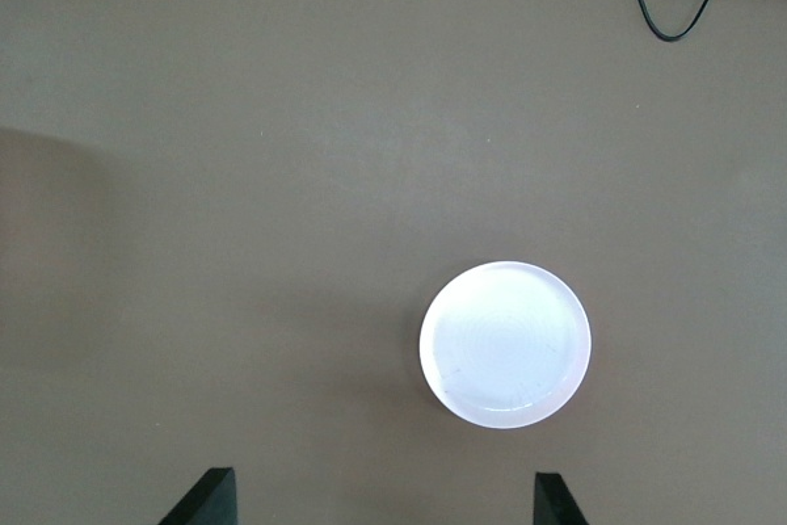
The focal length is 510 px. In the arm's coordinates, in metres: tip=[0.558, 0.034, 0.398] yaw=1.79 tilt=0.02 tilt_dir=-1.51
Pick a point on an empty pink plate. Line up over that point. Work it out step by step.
Empty pink plate: at (505, 347)
Spot straight below the gripper: (415, 310)
Error right in the picture ≈ 0.100 m
Error up in the picture ≈ -0.040 m
Picture right, in the arm's axes = (cos(yaw), sin(yaw)) = (cos(1.79), sin(1.79)) = (-0.217, 0.976)
Picture up, in the arm's axes = (-sin(yaw), cos(yaw)) = (-0.976, -0.217)
Move = error right * picture right + error up * picture up = 0.100 * (-0.217, 0.976) + (-0.040) * (-0.976, -0.217) = (0.017, 0.106) m
Target = tip + move = (0.558, 0.034) + (0.017, 0.106) = (0.575, 0.140) m
Distance to move = sqrt(0.017^2 + 0.106^2) = 0.107 m
Lined up before moving (within 0.02 m)? 0.107 >= 0.02, so no
